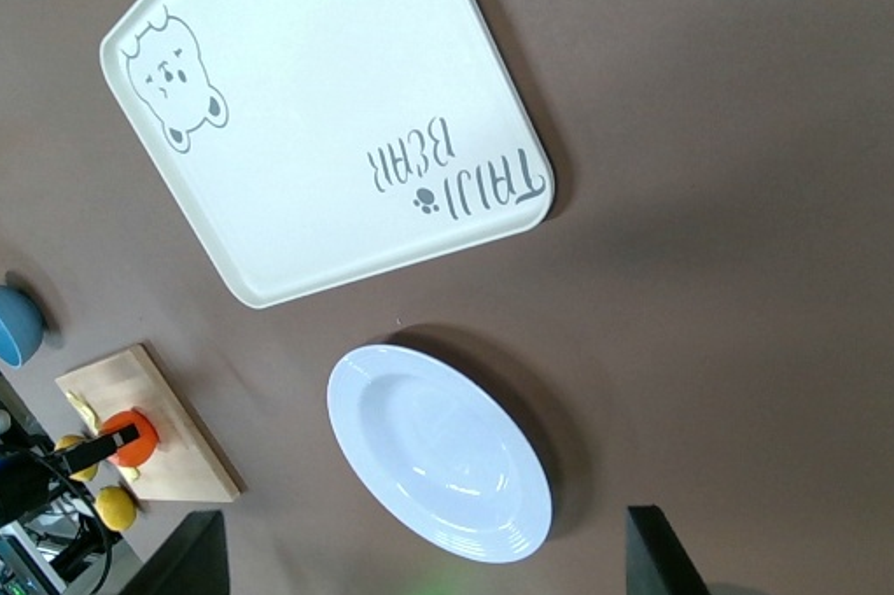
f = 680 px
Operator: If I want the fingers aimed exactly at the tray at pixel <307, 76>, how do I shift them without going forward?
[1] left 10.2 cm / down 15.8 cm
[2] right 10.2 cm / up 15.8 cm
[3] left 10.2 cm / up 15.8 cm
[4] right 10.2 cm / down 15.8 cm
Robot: 3
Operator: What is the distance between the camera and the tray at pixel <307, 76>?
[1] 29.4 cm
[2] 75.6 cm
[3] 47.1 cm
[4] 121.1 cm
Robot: 3
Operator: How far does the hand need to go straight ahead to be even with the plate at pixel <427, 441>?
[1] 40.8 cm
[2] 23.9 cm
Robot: 1
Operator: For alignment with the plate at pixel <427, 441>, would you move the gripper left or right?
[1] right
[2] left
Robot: 2
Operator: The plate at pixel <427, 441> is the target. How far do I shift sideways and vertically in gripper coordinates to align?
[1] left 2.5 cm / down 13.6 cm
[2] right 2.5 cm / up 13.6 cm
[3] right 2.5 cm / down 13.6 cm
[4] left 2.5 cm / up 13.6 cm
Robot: 1
